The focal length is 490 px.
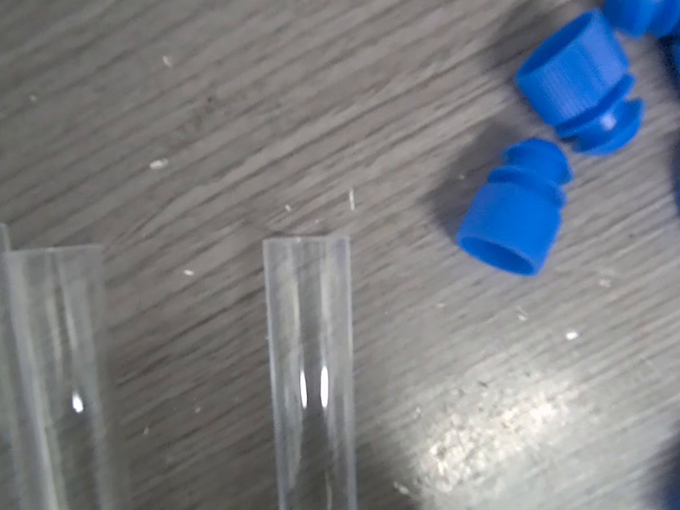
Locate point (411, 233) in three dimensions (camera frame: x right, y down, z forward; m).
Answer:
(0.013, -0.004, 0.096)

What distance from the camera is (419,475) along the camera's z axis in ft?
0.322

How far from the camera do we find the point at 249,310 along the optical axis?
9.2 centimetres

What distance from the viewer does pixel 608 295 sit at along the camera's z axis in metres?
0.102

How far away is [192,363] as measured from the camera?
9.1 cm

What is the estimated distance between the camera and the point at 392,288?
0.313 feet

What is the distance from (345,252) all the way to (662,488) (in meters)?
0.083

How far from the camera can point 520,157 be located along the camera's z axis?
0.294 feet

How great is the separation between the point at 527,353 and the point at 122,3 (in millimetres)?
98

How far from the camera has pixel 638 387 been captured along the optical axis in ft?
0.341

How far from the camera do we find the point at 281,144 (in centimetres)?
9.2

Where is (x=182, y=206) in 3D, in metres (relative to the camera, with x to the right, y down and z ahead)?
(-0.029, -0.008, 0.090)

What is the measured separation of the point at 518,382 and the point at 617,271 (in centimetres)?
2.8

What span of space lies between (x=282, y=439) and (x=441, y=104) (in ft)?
0.221

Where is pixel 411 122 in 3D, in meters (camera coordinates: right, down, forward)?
(0.013, -0.023, 0.095)

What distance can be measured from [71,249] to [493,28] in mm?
87

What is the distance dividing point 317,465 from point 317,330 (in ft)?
0.084

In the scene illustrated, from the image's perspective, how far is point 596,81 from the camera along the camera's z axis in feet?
0.282
